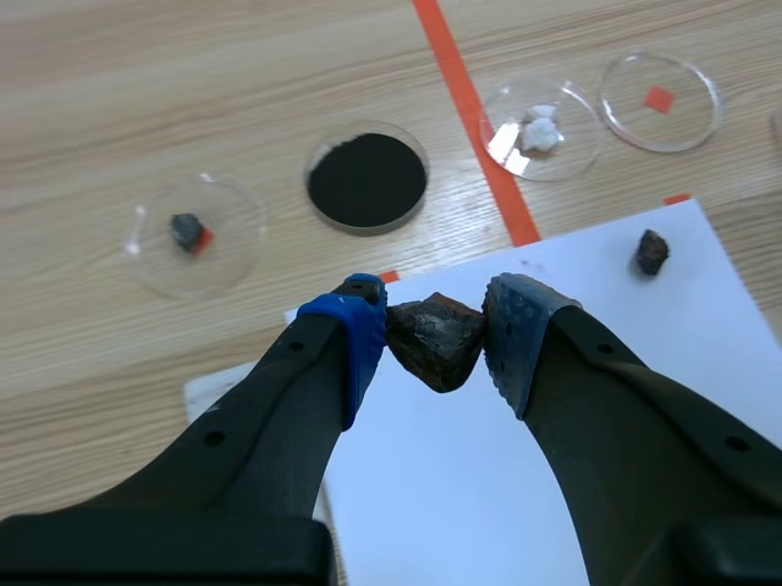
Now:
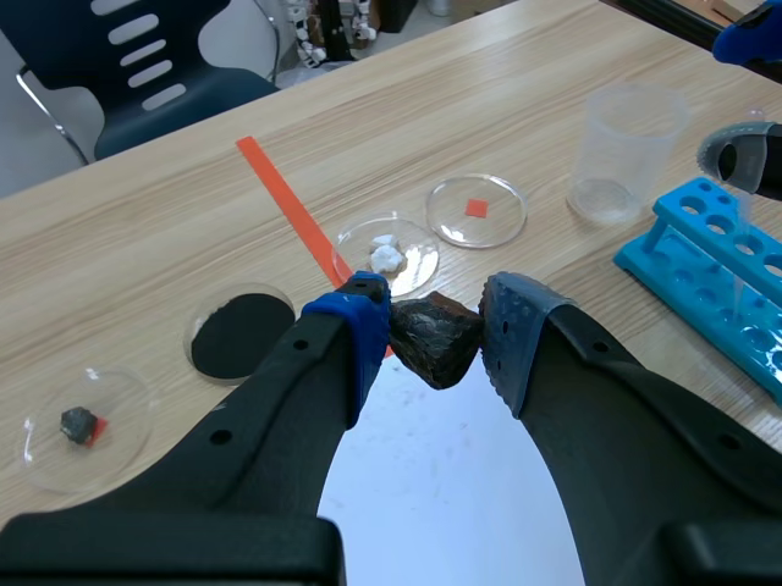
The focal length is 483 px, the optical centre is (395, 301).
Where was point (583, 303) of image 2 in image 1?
[752, 248]
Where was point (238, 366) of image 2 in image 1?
[358, 214]
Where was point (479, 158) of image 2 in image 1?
[680, 34]
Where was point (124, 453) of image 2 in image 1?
[228, 272]
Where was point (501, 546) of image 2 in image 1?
hidden
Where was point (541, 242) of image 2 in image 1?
[725, 162]
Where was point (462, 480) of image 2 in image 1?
hidden
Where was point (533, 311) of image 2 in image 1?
on the gripper
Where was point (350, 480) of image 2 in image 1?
hidden
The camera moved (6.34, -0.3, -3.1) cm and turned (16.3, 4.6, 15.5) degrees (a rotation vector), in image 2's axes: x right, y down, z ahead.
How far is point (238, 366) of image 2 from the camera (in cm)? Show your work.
In image 1: (358, 214)
Lens distortion: small
With the camera's turn undone = (358, 214) rotated by (-16.3, -4.6, -15.5) degrees = (316, 369)
Disparity in x = 316 - 238 = 78 px
Pixels from centre = 316 - 395 = -79 px
Depth = (focal length · move right - pixels from centre · move ahead) / disparity = (483 · 6.34 - (-79) · (-3.1)) / 78 = (3062.22 - 244.9) / 78 = 2817.32 / 78 = 36.1 cm
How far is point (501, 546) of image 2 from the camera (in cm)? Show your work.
In image 1: hidden, so can't triangulate
Depth by eye ≈ 28.6 cm
